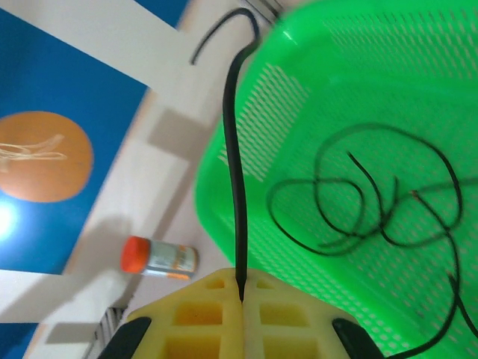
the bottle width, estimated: 4.8 centimetres
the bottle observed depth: 41.1 centimetres
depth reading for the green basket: 33.5 centimetres
